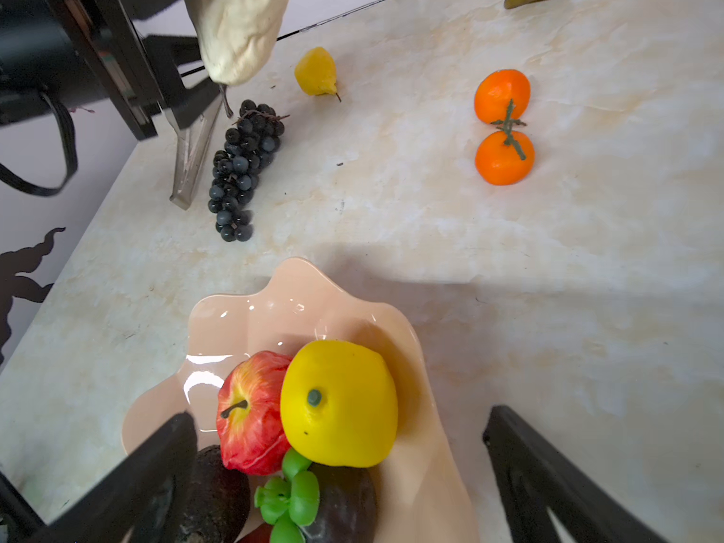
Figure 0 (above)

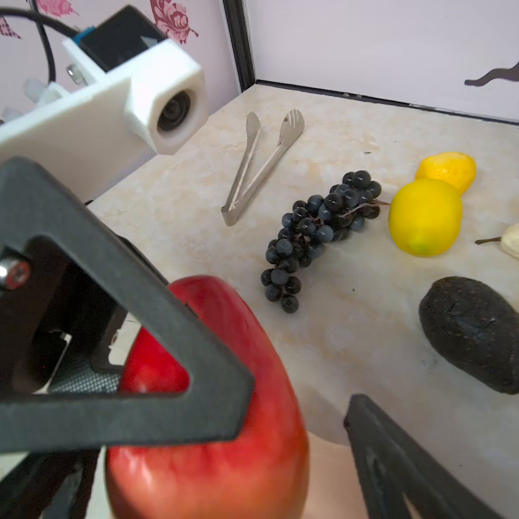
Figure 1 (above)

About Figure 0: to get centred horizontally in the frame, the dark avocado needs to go right.
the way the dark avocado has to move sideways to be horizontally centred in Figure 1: left.
